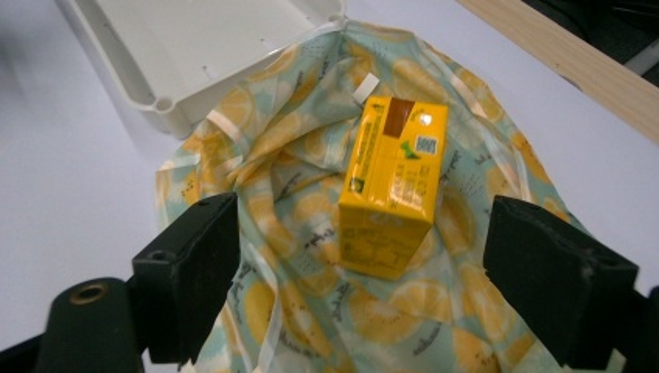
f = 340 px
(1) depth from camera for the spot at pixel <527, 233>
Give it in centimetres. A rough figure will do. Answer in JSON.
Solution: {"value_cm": 8}
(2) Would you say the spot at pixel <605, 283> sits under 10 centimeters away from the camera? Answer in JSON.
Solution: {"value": true}
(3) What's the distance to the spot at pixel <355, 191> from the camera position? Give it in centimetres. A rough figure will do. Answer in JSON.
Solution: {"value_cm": 14}
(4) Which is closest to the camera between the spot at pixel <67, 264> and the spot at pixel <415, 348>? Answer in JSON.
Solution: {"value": "spot at pixel <415, 348>"}
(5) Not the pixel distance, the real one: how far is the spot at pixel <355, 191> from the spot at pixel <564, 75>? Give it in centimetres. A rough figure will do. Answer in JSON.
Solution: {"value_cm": 31}
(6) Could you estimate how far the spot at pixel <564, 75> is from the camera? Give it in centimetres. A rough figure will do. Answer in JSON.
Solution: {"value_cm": 33}
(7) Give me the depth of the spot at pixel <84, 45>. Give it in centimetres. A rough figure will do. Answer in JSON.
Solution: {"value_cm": 34}
